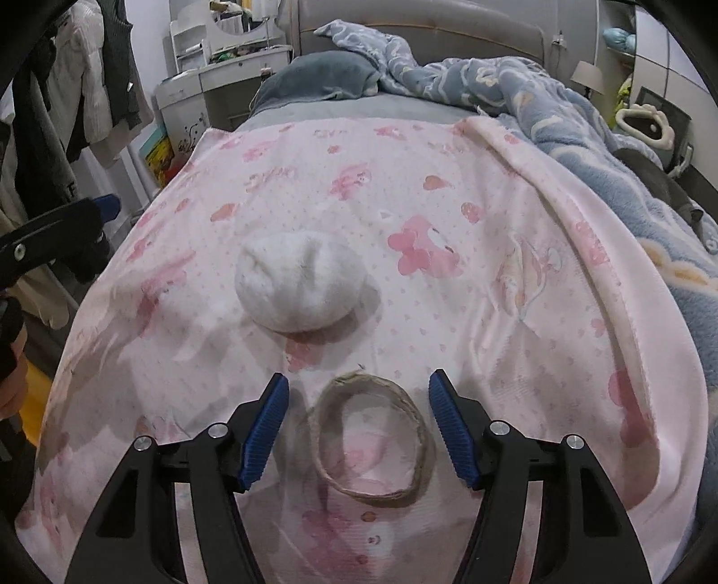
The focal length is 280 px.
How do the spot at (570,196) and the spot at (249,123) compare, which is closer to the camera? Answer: The spot at (570,196)
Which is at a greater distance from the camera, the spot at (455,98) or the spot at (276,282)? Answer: The spot at (455,98)
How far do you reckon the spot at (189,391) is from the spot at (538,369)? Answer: 17.9 cm
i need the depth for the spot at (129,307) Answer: 16.0 cm
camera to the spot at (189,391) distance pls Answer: 12.2 cm
